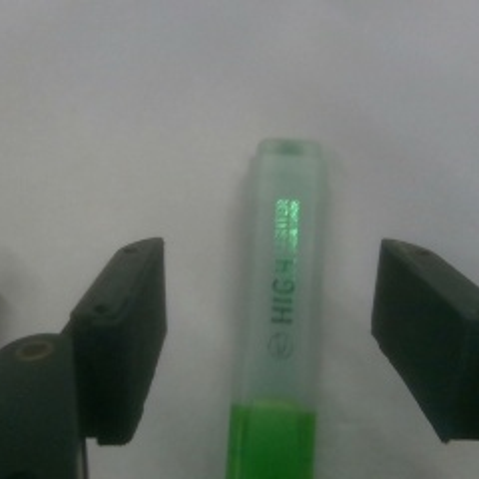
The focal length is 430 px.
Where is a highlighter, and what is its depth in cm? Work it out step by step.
Position in the image: (274, 412)
Edge pixels: (245, 308), (317, 312)
Span in pixels = √((317 − 245)² + (312 − 308)²) = 72 px
True span ≈ 2.1 cm
Depth = focal length × true span / span in pixels = 430 × 2.1 / 72 = 12.5 cm
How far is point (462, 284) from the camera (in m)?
0.078
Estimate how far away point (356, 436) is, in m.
0.128
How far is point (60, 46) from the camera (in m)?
0.166
